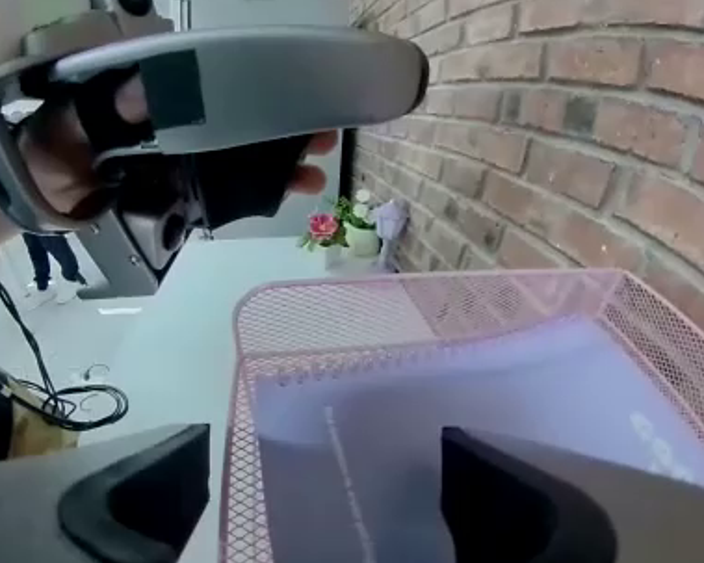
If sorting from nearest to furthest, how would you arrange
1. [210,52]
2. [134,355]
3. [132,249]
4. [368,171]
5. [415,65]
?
[210,52] < [415,65] < [132,249] < [134,355] < [368,171]

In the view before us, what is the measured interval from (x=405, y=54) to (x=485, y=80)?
1.271 feet

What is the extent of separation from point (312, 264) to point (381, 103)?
2.106ft

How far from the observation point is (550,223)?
289mm

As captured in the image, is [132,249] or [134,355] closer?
[132,249]

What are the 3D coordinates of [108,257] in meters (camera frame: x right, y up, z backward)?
(-0.120, 0.013, -0.110)

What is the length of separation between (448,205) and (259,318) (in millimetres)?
445

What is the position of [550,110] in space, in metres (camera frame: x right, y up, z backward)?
(0.225, 0.190, -0.260)

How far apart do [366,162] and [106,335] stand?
5.782ft

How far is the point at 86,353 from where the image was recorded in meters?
1.20

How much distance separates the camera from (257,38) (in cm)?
6.3

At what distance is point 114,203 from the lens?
9.9 cm

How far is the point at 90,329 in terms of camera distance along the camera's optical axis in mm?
1338

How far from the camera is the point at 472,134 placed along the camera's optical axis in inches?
15.74

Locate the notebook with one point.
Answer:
(567, 392)

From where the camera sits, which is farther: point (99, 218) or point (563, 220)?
point (563, 220)

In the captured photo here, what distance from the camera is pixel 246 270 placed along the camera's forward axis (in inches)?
26.80

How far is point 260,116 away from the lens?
0.08 metres
